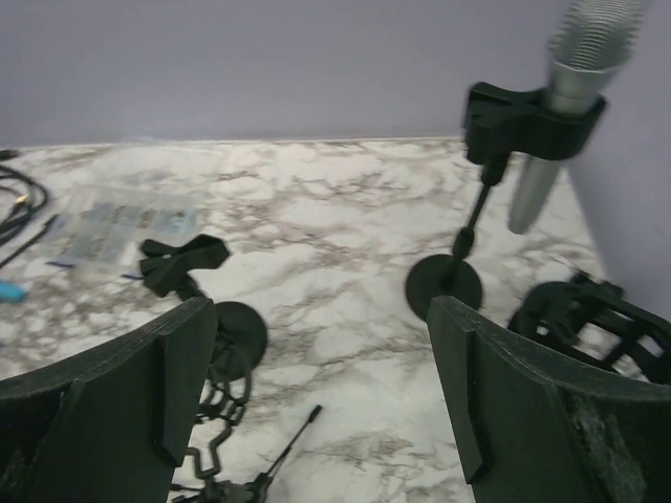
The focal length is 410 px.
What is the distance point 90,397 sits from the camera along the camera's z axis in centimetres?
7.6

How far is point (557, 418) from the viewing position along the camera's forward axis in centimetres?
6.5

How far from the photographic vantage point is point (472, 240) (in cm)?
45.7

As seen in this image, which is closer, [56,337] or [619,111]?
[56,337]

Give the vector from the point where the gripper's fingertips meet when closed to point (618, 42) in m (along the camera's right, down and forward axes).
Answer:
(0.171, -0.144, 0.091)

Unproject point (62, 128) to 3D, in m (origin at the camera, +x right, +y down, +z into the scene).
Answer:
(-0.496, -0.226, 0.732)

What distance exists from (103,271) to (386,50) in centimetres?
53.8

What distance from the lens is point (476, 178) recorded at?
687 mm

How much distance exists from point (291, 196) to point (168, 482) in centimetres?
59.1

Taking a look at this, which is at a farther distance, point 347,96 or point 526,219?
point 347,96

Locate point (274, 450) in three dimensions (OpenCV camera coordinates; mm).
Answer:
(-76, 233, 487)

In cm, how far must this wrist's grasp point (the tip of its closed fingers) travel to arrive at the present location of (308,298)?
44.0

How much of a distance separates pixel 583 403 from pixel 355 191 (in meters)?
0.636

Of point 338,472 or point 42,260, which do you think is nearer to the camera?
point 338,472

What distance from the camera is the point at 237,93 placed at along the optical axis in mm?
673

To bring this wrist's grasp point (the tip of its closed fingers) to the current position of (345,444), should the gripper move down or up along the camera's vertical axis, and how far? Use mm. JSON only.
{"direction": "down", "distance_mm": 208}

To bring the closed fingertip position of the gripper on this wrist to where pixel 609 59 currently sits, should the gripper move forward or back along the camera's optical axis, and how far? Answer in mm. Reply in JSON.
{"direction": "forward", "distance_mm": 98}

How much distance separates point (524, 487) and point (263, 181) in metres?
0.661

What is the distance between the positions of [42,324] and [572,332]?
2.140 feet

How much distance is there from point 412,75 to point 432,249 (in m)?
0.276

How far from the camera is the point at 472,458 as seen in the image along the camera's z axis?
0.107 meters

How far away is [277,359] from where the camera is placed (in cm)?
54.2

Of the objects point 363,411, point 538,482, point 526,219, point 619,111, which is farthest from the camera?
point 619,111

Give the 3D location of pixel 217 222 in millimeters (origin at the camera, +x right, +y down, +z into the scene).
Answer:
(-193, -50, 657)

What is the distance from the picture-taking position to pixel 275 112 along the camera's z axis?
0.706 metres

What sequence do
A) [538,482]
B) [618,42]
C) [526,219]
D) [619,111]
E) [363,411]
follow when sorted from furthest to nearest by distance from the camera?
[619,111], [363,411], [526,219], [618,42], [538,482]

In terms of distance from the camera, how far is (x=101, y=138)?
2.475ft
